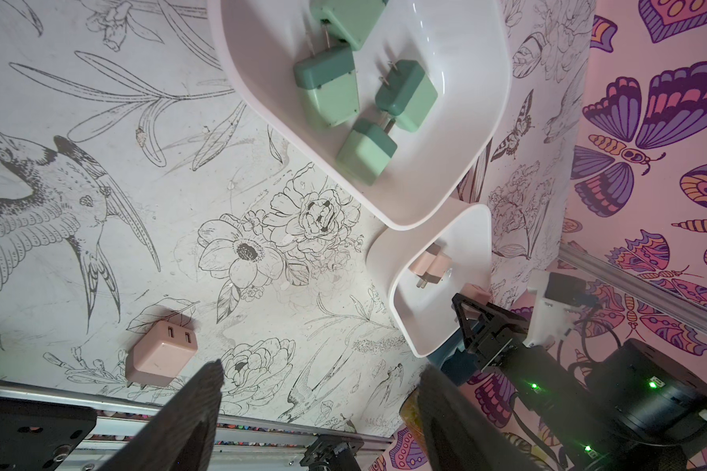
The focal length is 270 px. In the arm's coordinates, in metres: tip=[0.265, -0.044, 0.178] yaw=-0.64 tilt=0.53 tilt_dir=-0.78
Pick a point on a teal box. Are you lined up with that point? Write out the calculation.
Teal box: at (365, 155)
Going straight down, the gripper lands at: (219, 196)
Gap right in the image ≈ 0.125 m
Gap up in the image ≈ 0.022 m
Image right, in the arm's axes = (cos(yaw), sin(yaw)) = (cos(-0.64), sin(-0.64)) = (0.802, -0.597)
Image up, in the arm's axes = (-sin(yaw), cos(yaw)) = (0.597, 0.802)
Move = gap right × image right + gap up × image up = 0.125 × (0.802, -0.597) + 0.022 × (0.597, 0.802) = (0.113, -0.057) m
New position = tip + move = (0.265, -0.044) + (0.113, -0.057) = (0.378, -0.101) m
Distance to move = √(0.113² + (-0.057)²) = 0.127 m
Lined up (within 0.02 m)? 0.127 ≥ 0.02, so no
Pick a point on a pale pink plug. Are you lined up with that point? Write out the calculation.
Pale pink plug: at (159, 356)
Going straight down, the gripper lands at: (219, 196)
Gap right in the image ≈ -0.078 m
Gap up in the image ≈ -0.115 m
Image right, in the arm's axes = (cos(yaw), sin(yaw)) = (cos(-0.64), sin(-0.64)) = (0.802, -0.597)
Image up, in the arm's axes = (-sin(yaw), cos(yaw)) = (0.597, 0.802)
Move = gap right × image right + gap up × image up = -0.078 × (0.802, -0.597) + (-0.115) × (0.597, 0.802) = (-0.131, -0.046) m
New position = tip + move = (0.265, -0.044) + (-0.131, -0.046) = (0.134, -0.090) m
Distance to move = √((-0.131)² + (-0.046)²) = 0.139 m
Lined up (within 0.02 m)? 0.139 ≥ 0.02, so no
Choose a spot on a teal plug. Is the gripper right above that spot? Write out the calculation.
Teal plug: at (407, 95)
Going straight down, the gripper lands at: (219, 196)
Gap right in the image ≈ 0.165 m
Gap up in the image ≈ 0.065 m
Image right, in the arm's axes = (cos(yaw), sin(yaw)) = (cos(-0.64), sin(-0.64)) = (0.802, -0.597)
Image up, in the arm's axes = (-sin(yaw), cos(yaw)) = (0.597, 0.802)
Move = gap right × image right + gap up × image up = 0.165 × (0.802, -0.597) + 0.065 × (0.597, 0.802) = (0.171, -0.046) m
New position = tip + move = (0.265, -0.044) + (0.171, -0.046) = (0.436, -0.090) m
Distance to move = √(0.171² + (-0.046)²) = 0.177 m
Lined up (within 0.02 m)? 0.177 ≥ 0.02, so no
